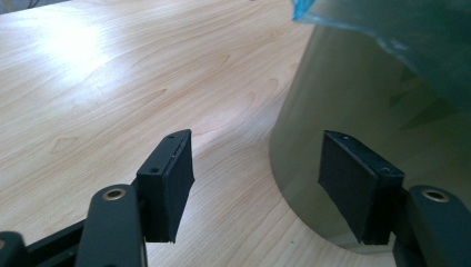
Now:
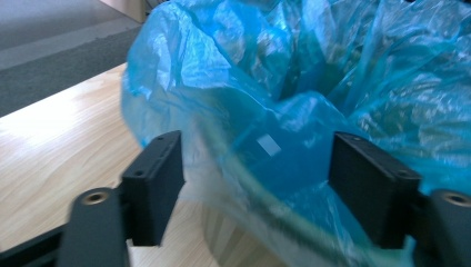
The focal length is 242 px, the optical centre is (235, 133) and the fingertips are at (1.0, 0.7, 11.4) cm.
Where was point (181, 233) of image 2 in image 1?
[243, 160]
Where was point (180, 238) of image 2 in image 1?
[241, 165]
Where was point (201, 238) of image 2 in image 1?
[268, 170]
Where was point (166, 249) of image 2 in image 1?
[223, 175]
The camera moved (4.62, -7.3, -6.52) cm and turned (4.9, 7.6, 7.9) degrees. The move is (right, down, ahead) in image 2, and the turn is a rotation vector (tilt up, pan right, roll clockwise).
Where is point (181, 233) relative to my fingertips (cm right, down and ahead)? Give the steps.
Match in image 1: (243, 160)
Lens distortion: small
With the camera's turn undone = (243, 160) rotated by (-4.9, -7.6, -7.9) degrees = (216, 182)
Disparity in y = 182 - 233 = -51 px
Pixels from centre = 182 - 133 = 49 px
Depth = (focal length · move down - pixels from centre · move ahead) / disparity = (242 · (-7.3) - 49 · (-6.52)) / (-51) = (-1766.6 - (-319.48)) / (-51) = -1447.12 / (-51) = 28.4 cm
Right of the camera = (x - centre x) · depth / focal length = (181 - 235) · 28.4 / 242 = -6.3 cm
Down from the camera = (y - centre y) · depth / focal length = (233 - 133) · 28.4 / 242 = 11.7 cm
From the fingertips = (right, down, depth) - fingertips = (-6.3, 11.7, 28.4) - (1.0, 0.7, 11.4) = (-7.3, 11.0, 17.0) cm
Is that point where the fingertips would close? no
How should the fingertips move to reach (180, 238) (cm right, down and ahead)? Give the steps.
Match in image 1: (241, 165)
Lens distortion: small
With the camera's turn undone = (241, 165) rotated by (-4.9, -7.6, -7.9) degrees = (215, 188)
Disparity in y = 188 - 238 = -50 px
Pixels from centre = 188 - 133 = 55 px
Depth = (focal length · move down - pixels from centre · move ahead) / disparity = (242 · (-7.3) - 55 · (-6.52)) / (-50) = (-1766.6 - (-358.6)) / (-50) = -1408 / (-50) = 28.2 cm
Right of the camera = (x - centre x) · depth / focal length = (180 - 235) · 28.2 / 242 = -6.4 cm
Down from the camera = (y - centre y) · depth / focal length = (238 - 133) · 28.2 / 242 = 12.2 cm
From the fingertips = (right, down, depth) - fingertips = (-6.4, 12.2, 28.2) - (1.0, 0.7, 11.4) = (-7.4, 11.5, 16.8) cm
Is that point where the fingertips would close? no
